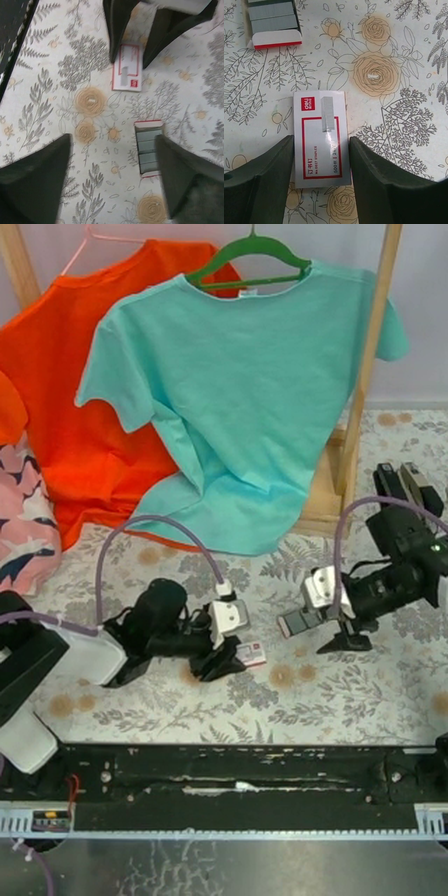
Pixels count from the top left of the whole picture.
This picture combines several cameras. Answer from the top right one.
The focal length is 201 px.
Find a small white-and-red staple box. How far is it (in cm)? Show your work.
Position in the image: (319, 140)
Edge pixels: (318, 90), (323, 187)
Apparent size = sqrt((323 - 318)^2 + (187 - 90)^2) = 97 px
Physical size ≈ 6.9 cm
Depth = focal length * physical size / apparent size = 201 * 6.9 / 97 = 14.3 cm
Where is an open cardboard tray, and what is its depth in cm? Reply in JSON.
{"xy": [272, 41], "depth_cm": 15.6}
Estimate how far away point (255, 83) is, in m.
0.159
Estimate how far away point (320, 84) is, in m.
0.163
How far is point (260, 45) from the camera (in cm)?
15.5
